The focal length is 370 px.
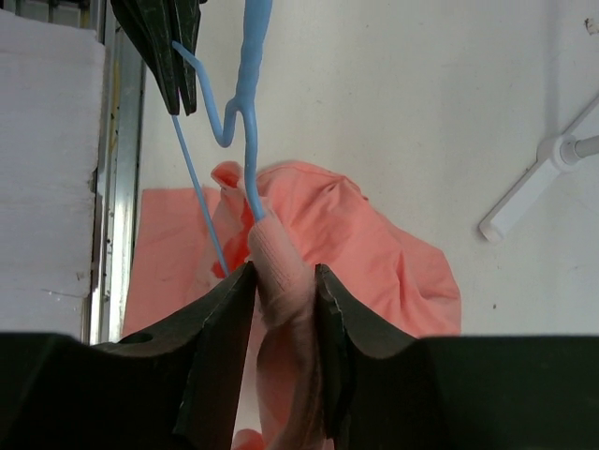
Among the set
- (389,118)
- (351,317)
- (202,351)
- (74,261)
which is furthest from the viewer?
(389,118)

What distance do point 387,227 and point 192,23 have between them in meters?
0.33

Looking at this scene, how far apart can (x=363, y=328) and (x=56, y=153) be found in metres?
0.42

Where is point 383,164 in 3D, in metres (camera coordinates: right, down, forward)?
(0.109, -0.086, 0.480)

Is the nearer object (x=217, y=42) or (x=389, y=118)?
(x=217, y=42)

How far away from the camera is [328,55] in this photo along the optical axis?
46.3 cm

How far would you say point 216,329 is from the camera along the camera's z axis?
0.08m

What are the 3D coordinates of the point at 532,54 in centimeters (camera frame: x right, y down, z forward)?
(34.9, -26.4, 54.5)

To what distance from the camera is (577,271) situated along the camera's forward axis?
0.56 meters

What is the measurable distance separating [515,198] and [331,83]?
0.30 metres

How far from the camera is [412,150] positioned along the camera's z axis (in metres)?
0.49

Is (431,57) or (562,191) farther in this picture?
(562,191)

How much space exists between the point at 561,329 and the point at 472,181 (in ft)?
0.89

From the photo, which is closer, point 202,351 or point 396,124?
point 202,351

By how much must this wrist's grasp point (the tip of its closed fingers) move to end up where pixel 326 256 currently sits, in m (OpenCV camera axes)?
(0.037, 0.014, 0.283)

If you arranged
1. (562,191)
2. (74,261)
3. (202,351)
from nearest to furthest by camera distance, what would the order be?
(202,351) → (74,261) → (562,191)

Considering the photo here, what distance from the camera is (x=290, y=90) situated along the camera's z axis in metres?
0.45

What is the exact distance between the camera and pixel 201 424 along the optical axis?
2.84 inches

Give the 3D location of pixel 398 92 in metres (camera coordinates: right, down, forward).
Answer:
(0.131, -0.184, 0.487)

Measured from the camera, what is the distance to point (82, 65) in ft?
1.28

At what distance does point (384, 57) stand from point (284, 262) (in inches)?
17.17

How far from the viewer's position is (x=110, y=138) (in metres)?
0.40

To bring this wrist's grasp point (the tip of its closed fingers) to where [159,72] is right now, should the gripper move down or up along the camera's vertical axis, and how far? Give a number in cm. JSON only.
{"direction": "up", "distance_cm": 10.8}

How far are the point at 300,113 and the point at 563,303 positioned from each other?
0.49 meters

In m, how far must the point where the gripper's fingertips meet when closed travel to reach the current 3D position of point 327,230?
0.28

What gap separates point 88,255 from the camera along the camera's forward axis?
0.39 meters

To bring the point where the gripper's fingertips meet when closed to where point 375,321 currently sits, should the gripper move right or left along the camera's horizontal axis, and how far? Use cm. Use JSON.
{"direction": "right", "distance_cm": 2.5}
